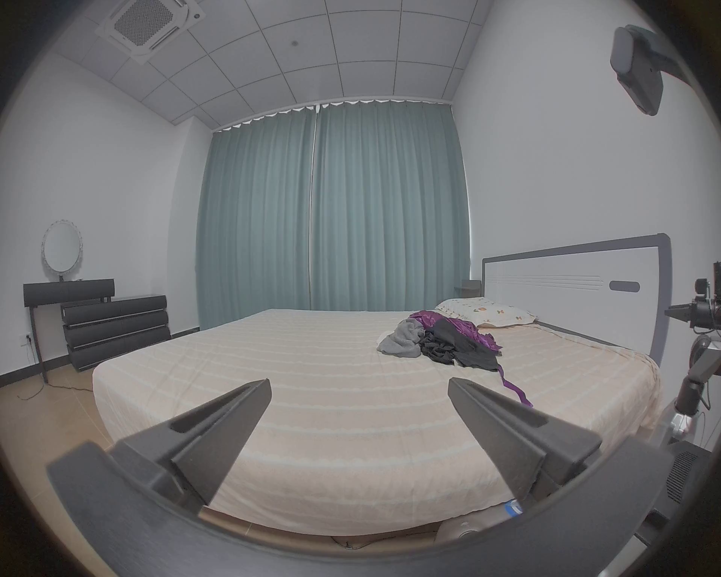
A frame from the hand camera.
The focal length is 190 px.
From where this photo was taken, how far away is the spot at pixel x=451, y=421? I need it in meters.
0.336
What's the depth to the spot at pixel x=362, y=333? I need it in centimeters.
100.1
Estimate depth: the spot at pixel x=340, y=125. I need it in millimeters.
1881
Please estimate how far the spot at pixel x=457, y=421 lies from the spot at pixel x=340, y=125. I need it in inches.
107.6
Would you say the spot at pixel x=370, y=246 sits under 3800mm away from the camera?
Yes.
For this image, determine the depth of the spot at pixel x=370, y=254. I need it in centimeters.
196.8
